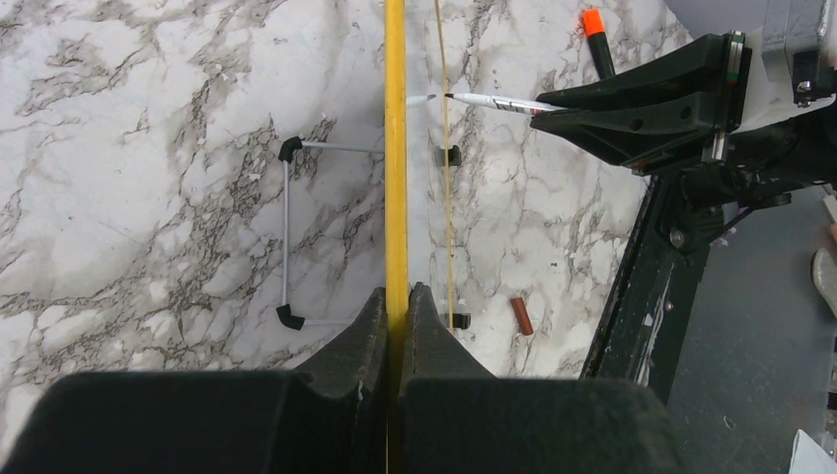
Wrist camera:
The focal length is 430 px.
Input: The gripper needs to line up with the marker at pixel 530,108; what side-to-side move does that take in cm? Just the number. Count right as positive.
Output: +9.2
Input: What is the depth gap between the gripper fingertips and the marker at pixel 530,108, along the approach direction only in cm? Just the number.
Output: 20.9
Input: Robot, how far are your fingertips from the yellow strip at pixel 396,51 in cm? Just the number.
Output: 7.8
